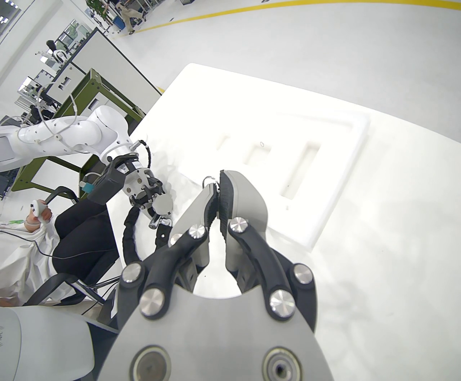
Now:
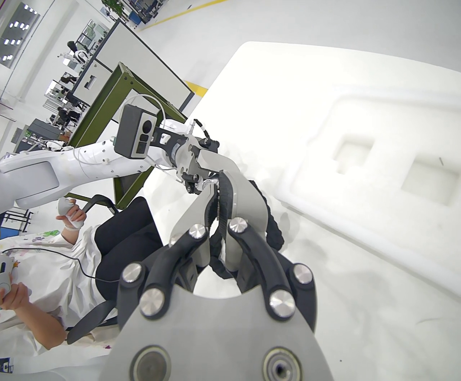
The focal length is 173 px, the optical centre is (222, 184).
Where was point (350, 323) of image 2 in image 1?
[213, 252]
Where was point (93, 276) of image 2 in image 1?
[50, 255]
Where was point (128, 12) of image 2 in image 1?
[113, 16]
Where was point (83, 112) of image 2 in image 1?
[56, 112]
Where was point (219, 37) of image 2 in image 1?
[194, 51]
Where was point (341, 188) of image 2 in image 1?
[213, 165]
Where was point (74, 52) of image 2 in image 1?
[52, 51]
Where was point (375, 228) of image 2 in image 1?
hidden
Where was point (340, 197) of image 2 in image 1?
[211, 171]
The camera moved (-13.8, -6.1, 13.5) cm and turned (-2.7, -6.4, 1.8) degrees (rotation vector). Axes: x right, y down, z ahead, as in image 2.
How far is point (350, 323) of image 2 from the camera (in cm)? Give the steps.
Same point in image 1: (213, 252)
Lens distortion: too large to triangulate
Depth by eye ≈ 19.6 cm
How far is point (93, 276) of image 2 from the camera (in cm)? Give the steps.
Same point in image 1: (50, 255)
Lens distortion: too large to triangulate
Depth by eye ≈ 61.6 cm
